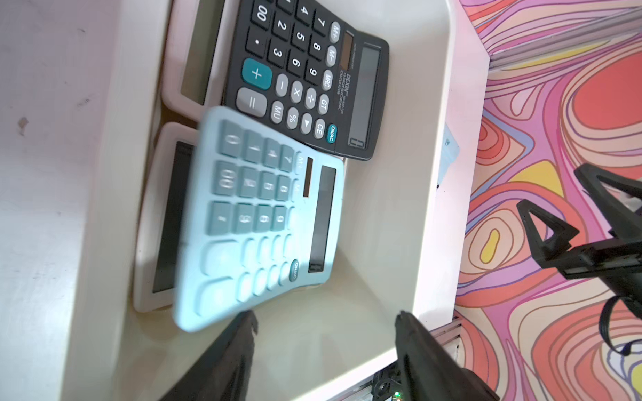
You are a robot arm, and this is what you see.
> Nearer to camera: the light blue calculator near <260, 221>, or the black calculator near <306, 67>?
light blue calculator
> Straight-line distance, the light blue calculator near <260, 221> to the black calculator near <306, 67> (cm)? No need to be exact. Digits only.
13
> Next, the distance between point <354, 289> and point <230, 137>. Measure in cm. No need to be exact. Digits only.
19
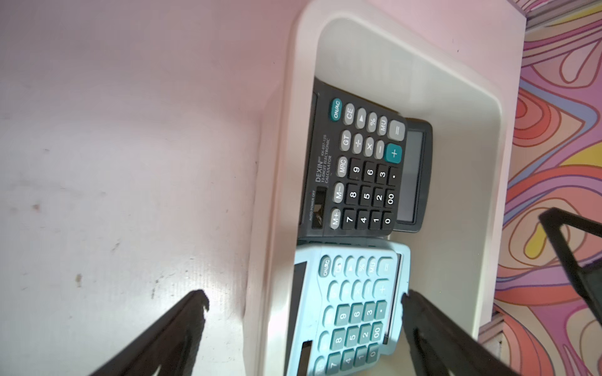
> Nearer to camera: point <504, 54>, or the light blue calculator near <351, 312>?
light blue calculator near <351, 312>
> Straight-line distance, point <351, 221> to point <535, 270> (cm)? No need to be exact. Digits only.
66
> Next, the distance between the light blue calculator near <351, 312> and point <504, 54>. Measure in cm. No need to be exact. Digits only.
62
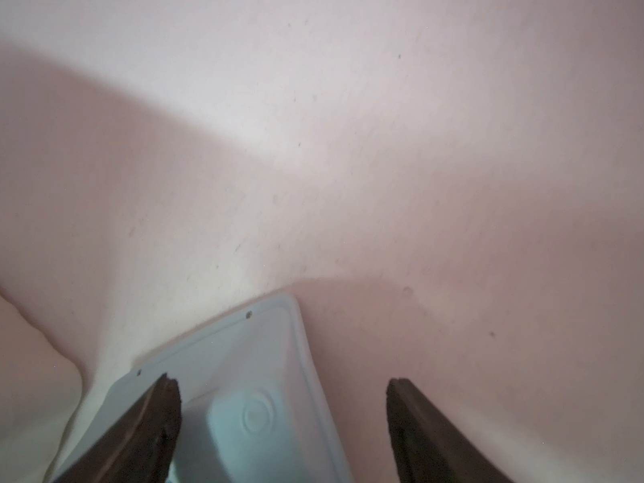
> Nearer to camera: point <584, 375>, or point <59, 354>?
point <584, 375>
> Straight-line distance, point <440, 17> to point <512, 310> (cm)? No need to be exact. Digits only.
13
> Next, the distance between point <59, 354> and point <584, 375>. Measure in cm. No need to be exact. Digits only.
27
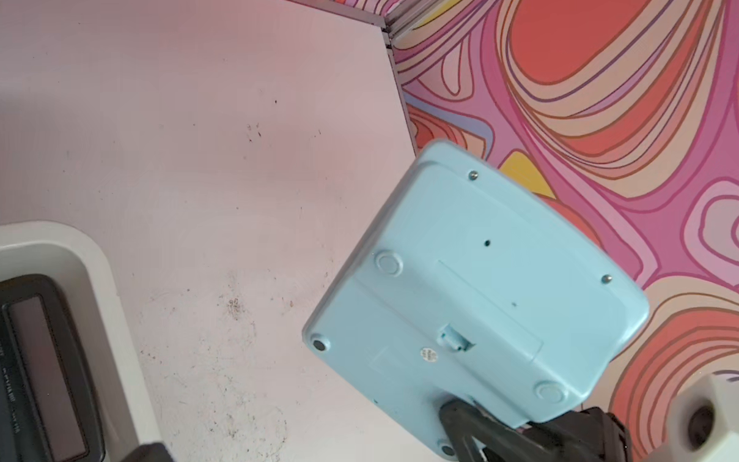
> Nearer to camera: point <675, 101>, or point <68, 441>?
point <68, 441>
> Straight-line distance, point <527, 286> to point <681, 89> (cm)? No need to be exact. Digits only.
49
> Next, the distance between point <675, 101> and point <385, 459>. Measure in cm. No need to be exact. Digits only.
55
